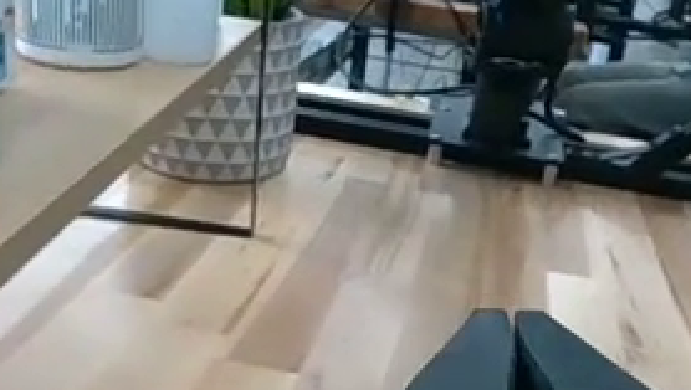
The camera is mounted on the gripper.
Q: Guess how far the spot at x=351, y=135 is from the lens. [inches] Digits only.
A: 30.6
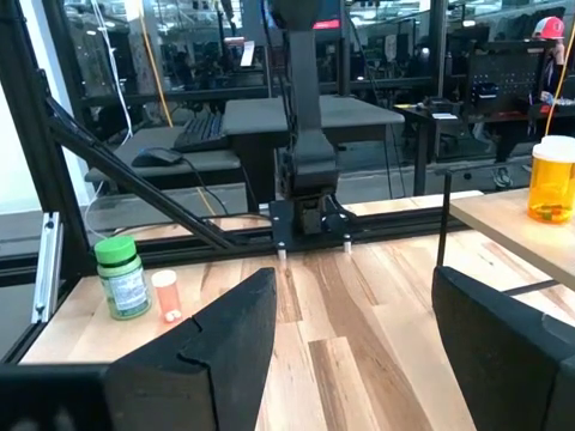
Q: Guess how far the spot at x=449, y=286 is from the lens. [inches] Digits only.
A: 3.5
